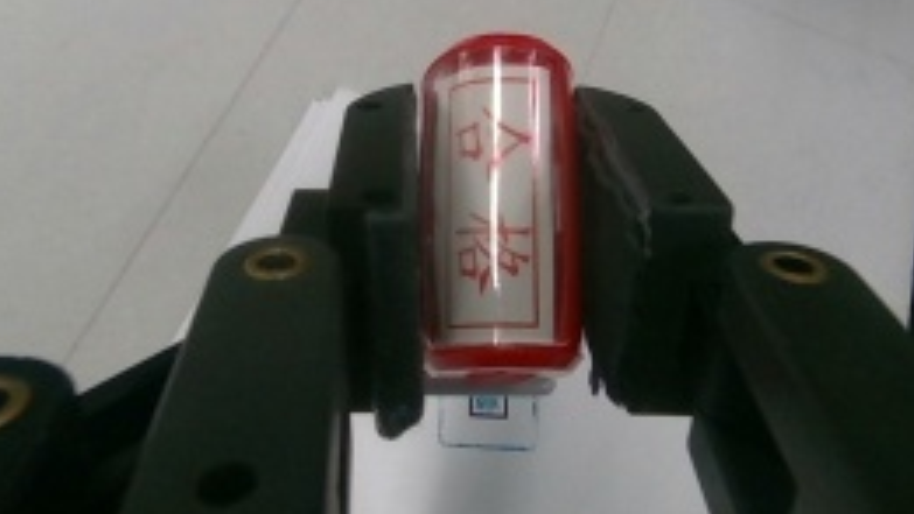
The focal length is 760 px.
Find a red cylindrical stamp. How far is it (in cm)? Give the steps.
Pixel: (499, 232)
Endpoints: (494, 36), (503, 378)
Size in the image = √((503 - 494)² + (378 - 36)²) = 342 px
Actual size ≈ 4.7 cm
Distance from the camera = focal length · actual size / size in the image = 760 · 4.7 / 342 = 10.4 cm
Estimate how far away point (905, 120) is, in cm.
24.0
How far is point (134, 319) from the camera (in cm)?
18.7
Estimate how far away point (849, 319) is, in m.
0.070
